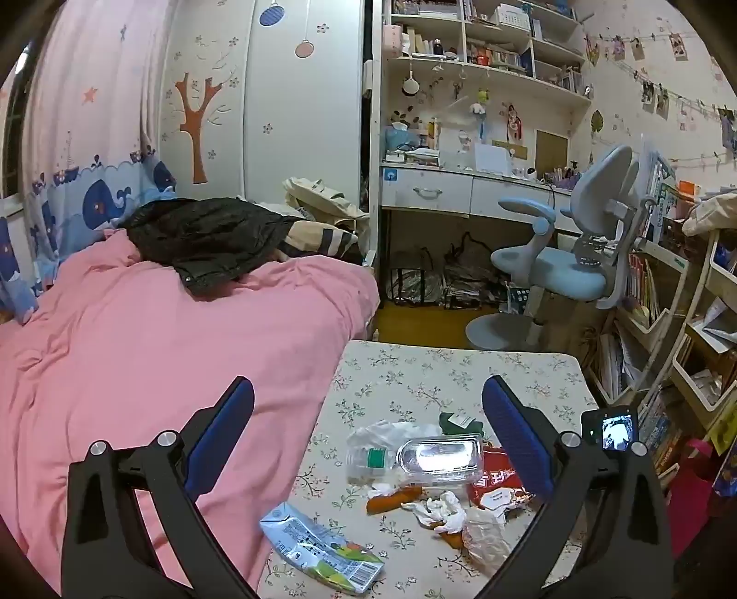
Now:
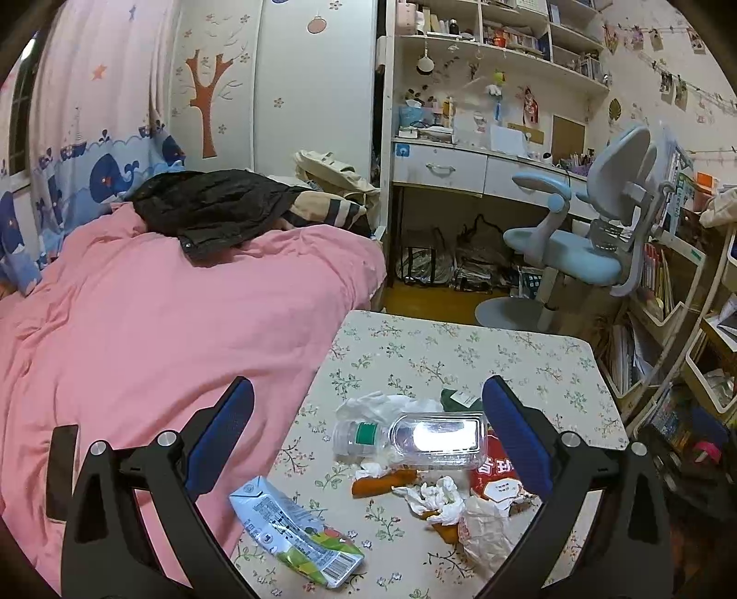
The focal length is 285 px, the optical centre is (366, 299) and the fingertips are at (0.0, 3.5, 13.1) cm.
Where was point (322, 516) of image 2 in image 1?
[341, 533]
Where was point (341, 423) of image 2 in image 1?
[352, 450]
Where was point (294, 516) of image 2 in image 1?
[319, 535]
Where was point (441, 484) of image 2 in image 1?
[443, 498]
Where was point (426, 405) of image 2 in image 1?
[426, 429]
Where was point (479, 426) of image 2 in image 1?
[475, 446]
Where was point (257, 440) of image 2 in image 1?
[276, 468]
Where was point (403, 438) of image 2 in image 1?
[408, 460]
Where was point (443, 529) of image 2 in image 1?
[449, 537]
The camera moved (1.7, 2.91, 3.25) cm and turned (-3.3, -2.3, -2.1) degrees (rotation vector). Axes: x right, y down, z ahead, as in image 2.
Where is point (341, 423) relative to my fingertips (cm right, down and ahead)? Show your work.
Match in image 1: (352, 450)
Lens distortion: noticeable, but triangulation still works here
Without the rotation = (352, 450) rotated by (3.3, 2.3, 2.1) degrees = (359, 429)
Shift in x = 359 - 341 = 18 px
Pixels from centre = 359 - 366 = -7 px
Depth = (focal length · move right - pixels from centre · move ahead) / shift = (285 · 1.7 - (-7) · 3.25) / 18 = (484.5 - (-22.75)) / 18 = 507.25 / 18 = 28.2 cm
Right of the camera ≈ -2.8 cm
Down from the camera ≈ 13.2 cm
From the fingertips = (right, down, depth) - fingertips = (-2.8, 13.2, 28.2) - (0.0, 3.5, 13.1) = (-2.8, 9.7, 15.1) cm
Between the fingers? no
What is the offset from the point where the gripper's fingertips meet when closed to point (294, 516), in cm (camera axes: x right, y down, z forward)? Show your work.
Match in image 1: (319, 535)
Lens distortion: noticeable, but triangulation still works here
Without the rotation = (319, 535) rotated by (3.3, 2.3, 2.1) degrees = (325, 506)
Shift in x = 325 - 294 = 31 px
Pixels from centre = 325 - 366 = -41 px
Depth = (focal length · move right - pixels from centre · move ahead) / shift = (285 · 1.7 - (-41) · 3.25) / 31 = (484.5 - (-133.25)) / 31 = 617.75 / 31 = 19.9 cm
Right of the camera ≈ -6.7 cm
Down from the camera ≈ 20.0 cm
From the fingertips = (right, down, depth) - fingertips = (-6.7, 20.0, 19.9) - (0.0, 3.5, 13.1) = (-6.7, 16.5, 6.8) cm
Between the fingers? no
